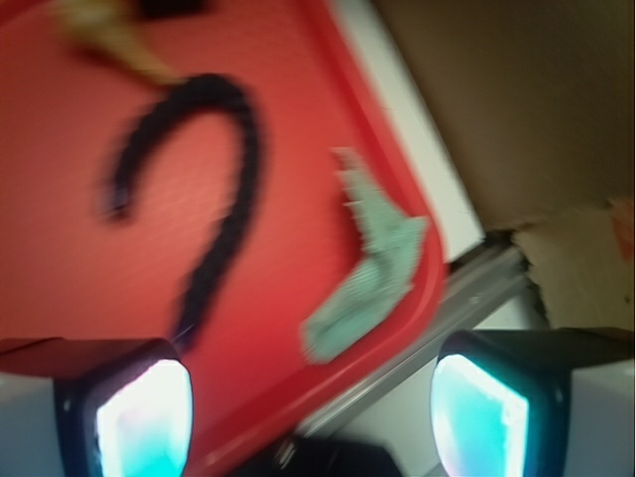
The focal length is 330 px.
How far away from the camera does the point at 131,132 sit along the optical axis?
164mm

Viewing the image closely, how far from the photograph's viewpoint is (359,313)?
0.574 ft

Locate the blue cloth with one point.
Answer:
(372, 263)

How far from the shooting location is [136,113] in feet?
0.556

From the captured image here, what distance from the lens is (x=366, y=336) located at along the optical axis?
180 mm

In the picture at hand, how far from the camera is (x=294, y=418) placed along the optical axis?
0.163 metres

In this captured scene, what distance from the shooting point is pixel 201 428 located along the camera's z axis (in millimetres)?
163

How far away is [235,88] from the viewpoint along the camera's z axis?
17.8 cm
